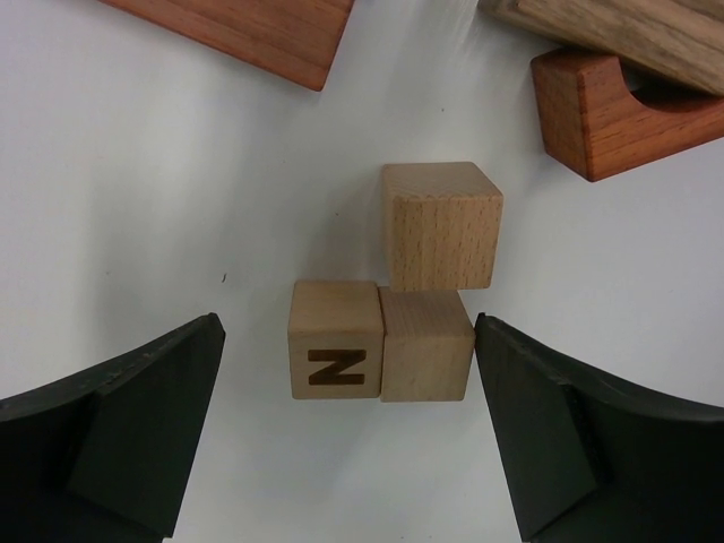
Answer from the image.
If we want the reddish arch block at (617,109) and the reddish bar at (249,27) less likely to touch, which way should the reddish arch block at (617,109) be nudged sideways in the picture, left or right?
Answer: right
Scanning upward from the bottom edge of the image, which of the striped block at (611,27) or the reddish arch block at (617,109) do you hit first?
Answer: the reddish arch block
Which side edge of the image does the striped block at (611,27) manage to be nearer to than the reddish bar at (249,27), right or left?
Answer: right
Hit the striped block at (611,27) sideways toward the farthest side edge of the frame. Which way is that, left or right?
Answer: left
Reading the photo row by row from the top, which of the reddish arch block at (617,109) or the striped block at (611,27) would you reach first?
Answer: the striped block
